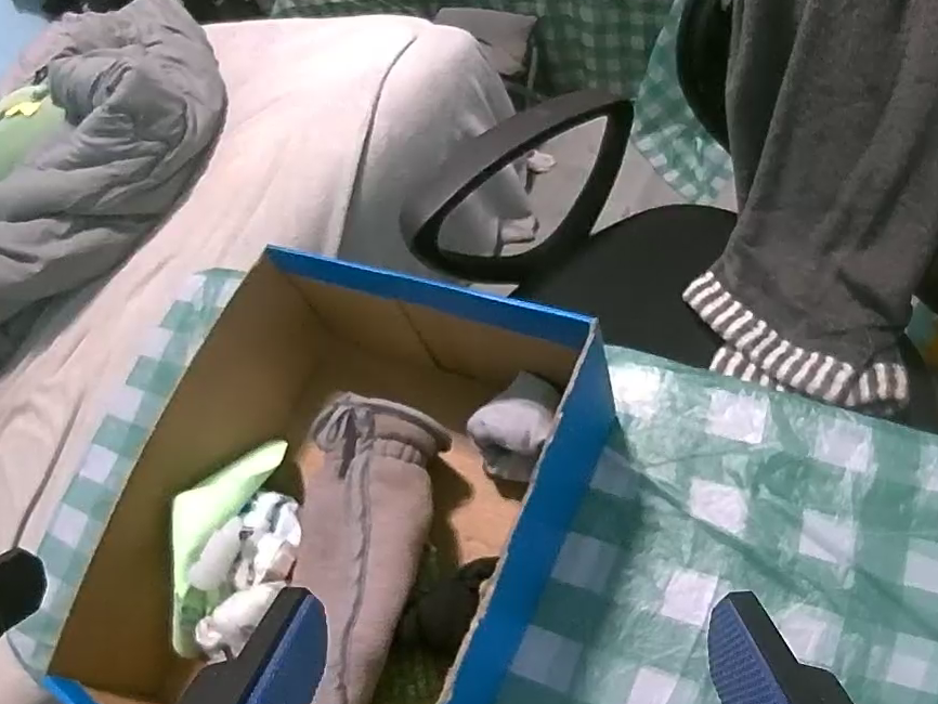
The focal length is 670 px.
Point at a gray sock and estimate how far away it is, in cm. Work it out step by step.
Pixel: (510, 429)
Endpoints: (488, 472), (533, 375)
Size in pixels = √((533 - 488)² + (472 - 375)²) = 107 px
True size ≈ 6.3 cm
Depth = focal length × true size / size in pixels = 670 × 6.3 / 107 = 39.4 cm
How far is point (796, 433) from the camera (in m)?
0.382
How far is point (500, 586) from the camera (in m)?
0.280
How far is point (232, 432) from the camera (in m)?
0.412
